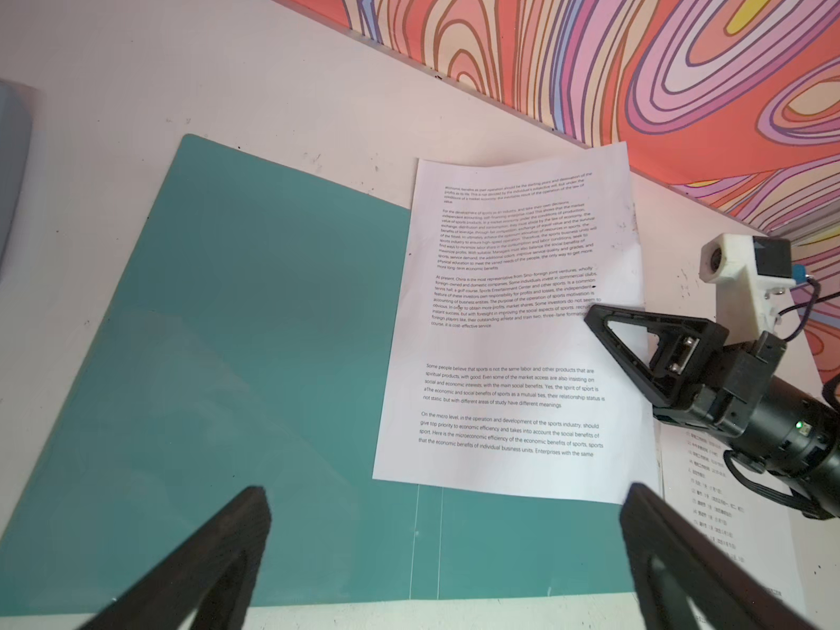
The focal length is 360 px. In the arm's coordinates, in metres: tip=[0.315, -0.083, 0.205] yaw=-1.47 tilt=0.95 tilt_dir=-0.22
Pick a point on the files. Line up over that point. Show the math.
Files: pixel (515, 335)
Spot straight below the gripper: (326, 491)
Offset right in the image ≈ 0.142 m
Offset up in the image ≈ 0.113 m
Image right, in the arm's axes = (cos(yaw), sin(yaw)) = (cos(-1.47), sin(-1.47)) = (0.101, -0.995)
Image up, in the arm's axes = (-sin(yaw), cos(yaw)) = (0.995, 0.101)
Move = offset right × image right + offset up × image up = 0.142 × (0.101, -0.995) + 0.113 × (0.995, 0.101) = (0.127, -0.130) m
New position = tip + move = (0.315, -0.083) + (0.127, -0.130) = (0.442, -0.213) m
Distance to move = √(0.127² + (-0.130)²) = 0.182 m
Lined up already (within 0.02 m)? 0.182 ≥ 0.02, so no
